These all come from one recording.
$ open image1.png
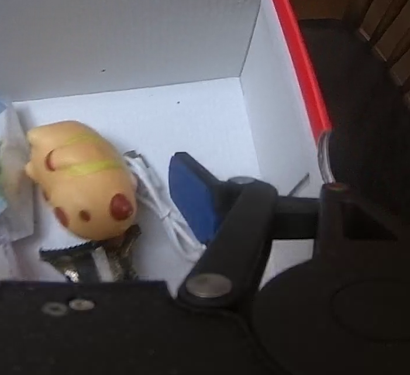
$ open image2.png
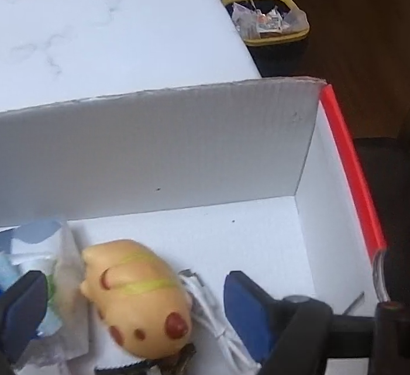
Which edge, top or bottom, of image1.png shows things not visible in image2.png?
Bottom.
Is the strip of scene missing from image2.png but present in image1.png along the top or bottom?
Bottom.
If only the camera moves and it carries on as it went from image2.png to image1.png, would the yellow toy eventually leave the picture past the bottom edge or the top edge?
The top edge.
